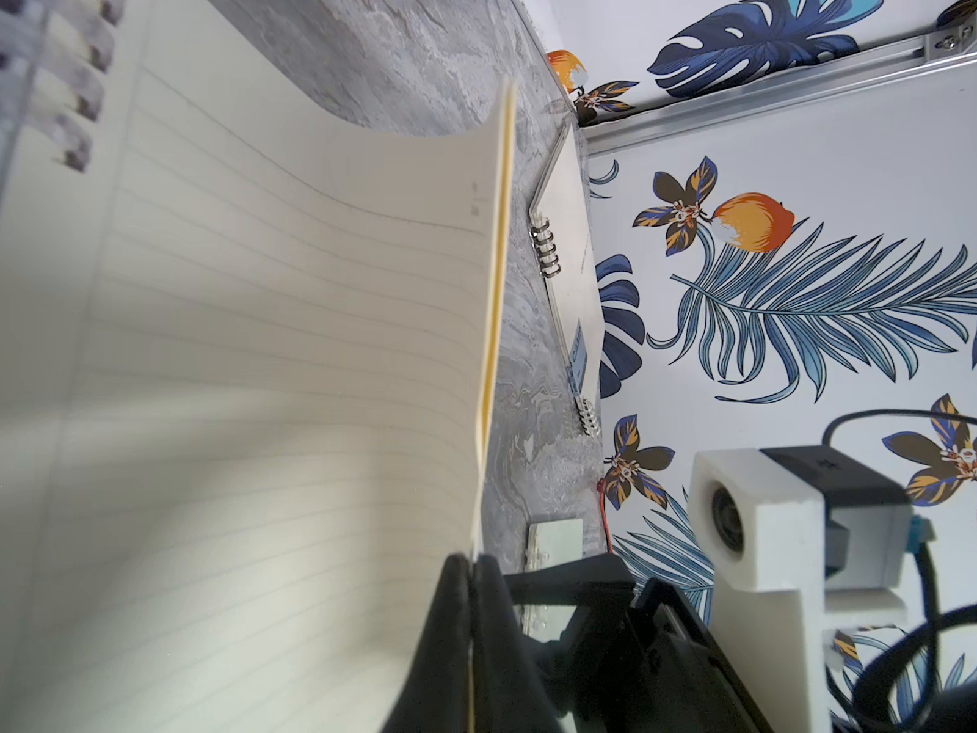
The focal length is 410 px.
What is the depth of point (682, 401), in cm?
58.3
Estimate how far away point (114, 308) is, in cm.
8.2
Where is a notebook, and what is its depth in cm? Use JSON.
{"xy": [562, 281], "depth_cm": 37.9}
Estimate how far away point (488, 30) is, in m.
0.263
